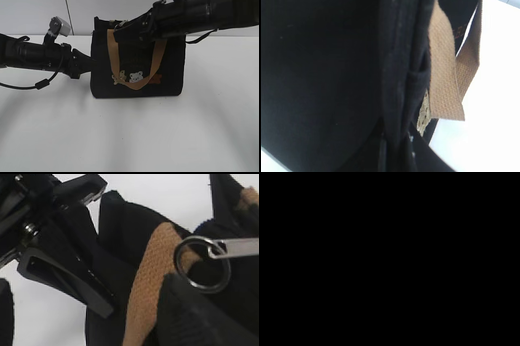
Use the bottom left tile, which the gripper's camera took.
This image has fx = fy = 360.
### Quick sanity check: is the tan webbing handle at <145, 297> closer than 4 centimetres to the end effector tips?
No

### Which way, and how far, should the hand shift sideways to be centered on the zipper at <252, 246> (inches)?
Right: 2.6 inches

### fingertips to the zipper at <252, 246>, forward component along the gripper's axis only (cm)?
2.7 centimetres

